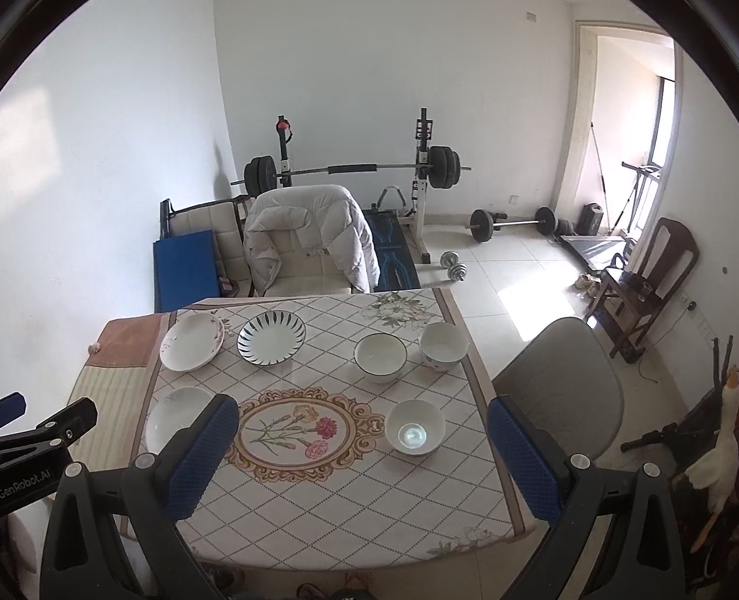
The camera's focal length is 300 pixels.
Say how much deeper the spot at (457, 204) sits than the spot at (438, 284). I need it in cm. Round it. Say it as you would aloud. fifty-seven centimetres
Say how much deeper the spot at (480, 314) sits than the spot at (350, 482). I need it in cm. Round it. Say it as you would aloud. one hundred thirty-five centimetres
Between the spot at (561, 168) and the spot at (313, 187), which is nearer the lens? the spot at (313, 187)
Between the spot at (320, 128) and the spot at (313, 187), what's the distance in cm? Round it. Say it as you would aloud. one hundred eighteen centimetres
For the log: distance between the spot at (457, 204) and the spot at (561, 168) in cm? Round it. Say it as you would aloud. one hundred nineteen centimetres
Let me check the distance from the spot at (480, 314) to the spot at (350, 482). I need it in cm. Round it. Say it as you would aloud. one hundred fifty-six centimetres
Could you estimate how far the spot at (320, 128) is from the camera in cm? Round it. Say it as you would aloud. two hundred three centimetres
